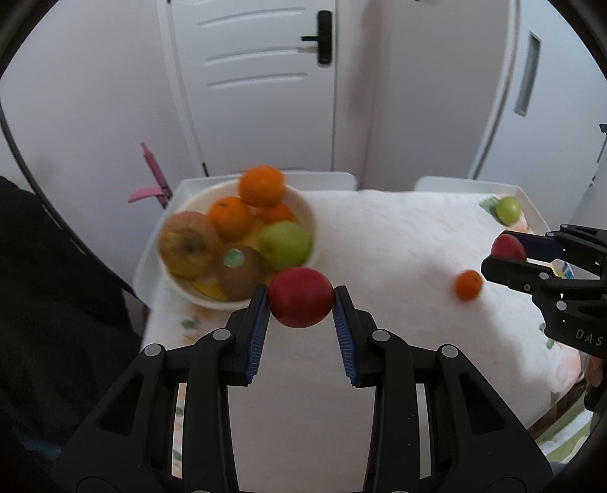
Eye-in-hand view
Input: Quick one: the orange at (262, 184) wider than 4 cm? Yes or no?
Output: yes
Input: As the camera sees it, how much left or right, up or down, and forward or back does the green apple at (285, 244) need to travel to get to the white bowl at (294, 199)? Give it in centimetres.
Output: right by 0.5 cm / up by 5.5 cm / forward by 8.0 cm
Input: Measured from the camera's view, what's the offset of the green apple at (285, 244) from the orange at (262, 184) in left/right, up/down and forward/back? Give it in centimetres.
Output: right by 3.1 cm / down by 6.8 cm / back by 4.4 cm
